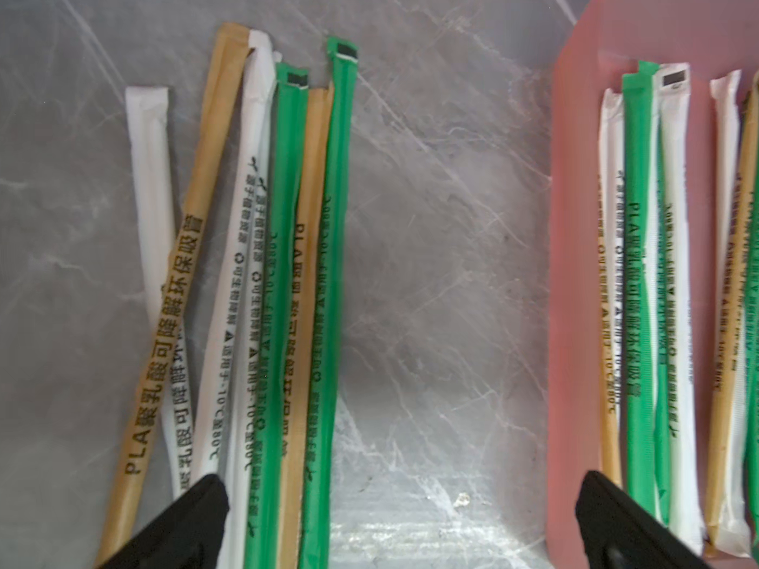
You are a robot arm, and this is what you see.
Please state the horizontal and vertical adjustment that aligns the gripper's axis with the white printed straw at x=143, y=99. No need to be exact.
Left 11 cm and up 9 cm.
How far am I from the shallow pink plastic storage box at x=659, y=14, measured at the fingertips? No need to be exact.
About 22 cm.
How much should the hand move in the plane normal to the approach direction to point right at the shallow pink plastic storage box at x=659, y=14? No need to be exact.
Right 12 cm and up 12 cm.
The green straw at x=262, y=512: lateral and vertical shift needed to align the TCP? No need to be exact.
Left 6 cm and down 5 cm.
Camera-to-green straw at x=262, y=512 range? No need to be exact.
About 14 cm.
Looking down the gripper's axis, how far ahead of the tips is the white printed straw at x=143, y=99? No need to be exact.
About 10 cm.
